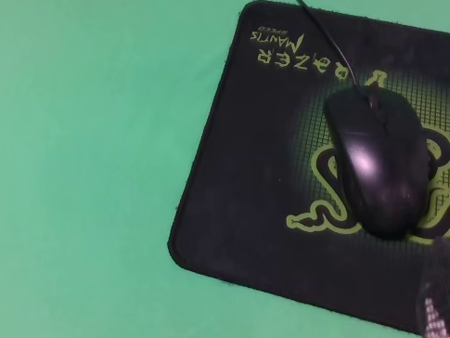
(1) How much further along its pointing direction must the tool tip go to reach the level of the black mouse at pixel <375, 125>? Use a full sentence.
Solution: The approach-axis offset between the TCP and the black mouse at pixel <375, 125> is 24.7 centimetres.
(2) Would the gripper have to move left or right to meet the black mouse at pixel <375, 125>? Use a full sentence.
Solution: To grasp the black mouse at pixel <375, 125>, the jaws have to slide right.
